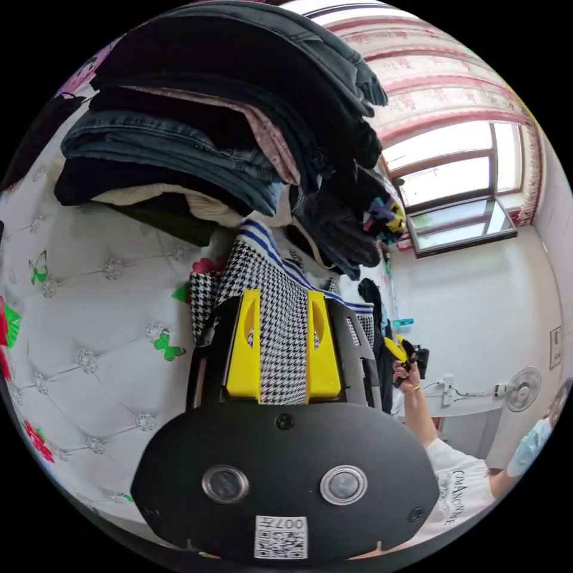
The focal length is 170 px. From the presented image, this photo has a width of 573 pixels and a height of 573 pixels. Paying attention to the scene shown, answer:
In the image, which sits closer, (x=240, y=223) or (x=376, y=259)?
(x=240, y=223)

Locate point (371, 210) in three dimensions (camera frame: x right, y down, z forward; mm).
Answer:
(243, -237, 421)

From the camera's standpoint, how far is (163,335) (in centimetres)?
22.2

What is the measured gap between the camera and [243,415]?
4.7cm

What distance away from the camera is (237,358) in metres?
0.073

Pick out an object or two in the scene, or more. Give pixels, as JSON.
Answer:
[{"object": "window", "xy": [453, 197]}, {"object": "fan", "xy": [523, 388]}, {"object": "tufted white cover", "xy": [89, 311]}]

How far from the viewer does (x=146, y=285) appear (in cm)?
21.6

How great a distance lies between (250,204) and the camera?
0.267 m

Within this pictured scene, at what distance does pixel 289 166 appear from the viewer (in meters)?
0.205

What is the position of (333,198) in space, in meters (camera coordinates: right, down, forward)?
(0.138, -0.282, 0.451)

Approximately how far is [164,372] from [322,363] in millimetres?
271

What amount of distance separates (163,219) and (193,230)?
0.061m

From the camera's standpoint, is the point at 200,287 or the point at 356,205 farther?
the point at 356,205

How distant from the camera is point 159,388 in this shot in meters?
0.195

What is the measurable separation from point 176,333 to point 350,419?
284mm

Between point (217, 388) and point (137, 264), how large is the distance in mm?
278

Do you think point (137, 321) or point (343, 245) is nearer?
point (137, 321)

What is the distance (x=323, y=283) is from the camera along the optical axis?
60.3cm
